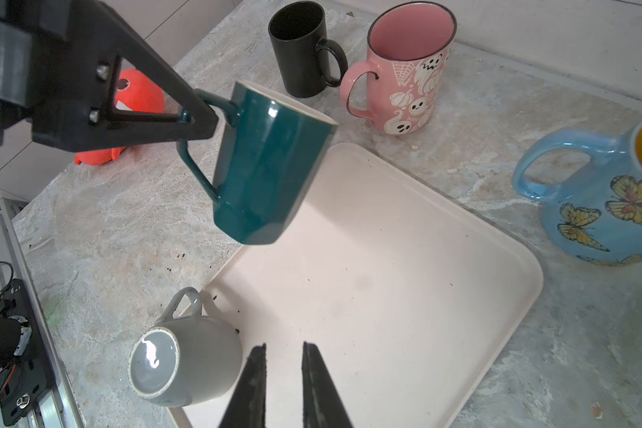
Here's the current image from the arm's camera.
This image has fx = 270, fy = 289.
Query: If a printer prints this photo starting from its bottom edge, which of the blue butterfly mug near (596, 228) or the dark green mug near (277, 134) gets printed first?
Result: the blue butterfly mug
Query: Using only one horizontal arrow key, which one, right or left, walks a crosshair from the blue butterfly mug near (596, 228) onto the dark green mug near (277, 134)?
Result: left
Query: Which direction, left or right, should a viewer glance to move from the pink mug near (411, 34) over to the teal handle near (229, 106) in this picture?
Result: left
